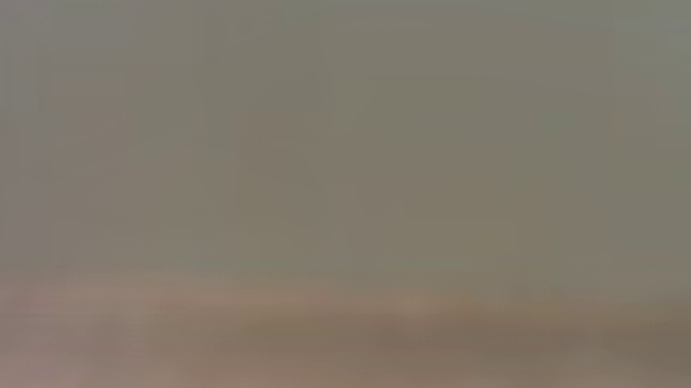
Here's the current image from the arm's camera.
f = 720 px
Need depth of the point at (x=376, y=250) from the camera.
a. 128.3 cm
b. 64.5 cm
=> b. 64.5 cm
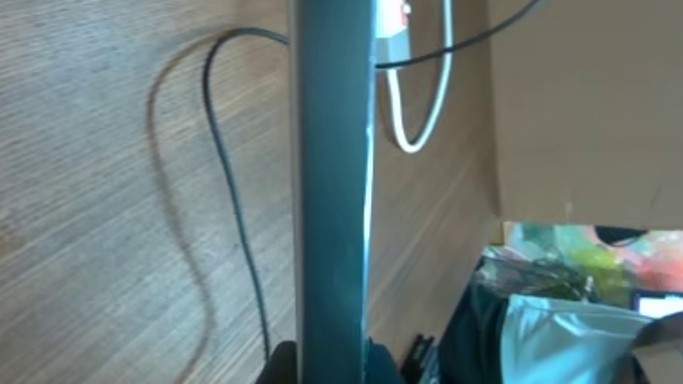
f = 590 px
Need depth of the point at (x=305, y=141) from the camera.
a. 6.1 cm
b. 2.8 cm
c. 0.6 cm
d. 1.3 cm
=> a. 6.1 cm
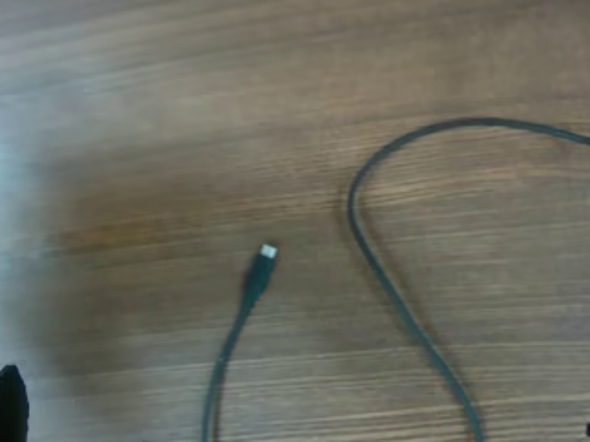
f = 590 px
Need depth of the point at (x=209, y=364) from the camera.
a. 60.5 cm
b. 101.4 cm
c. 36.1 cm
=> c. 36.1 cm
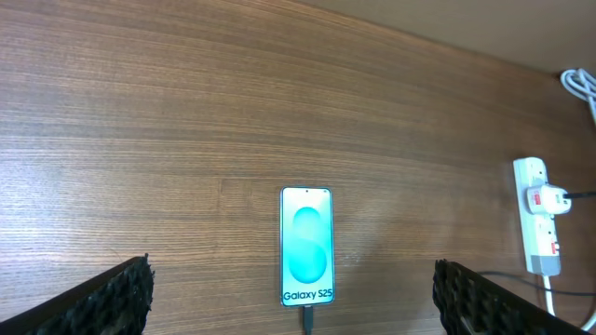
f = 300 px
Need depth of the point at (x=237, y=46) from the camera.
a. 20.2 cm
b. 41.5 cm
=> b. 41.5 cm
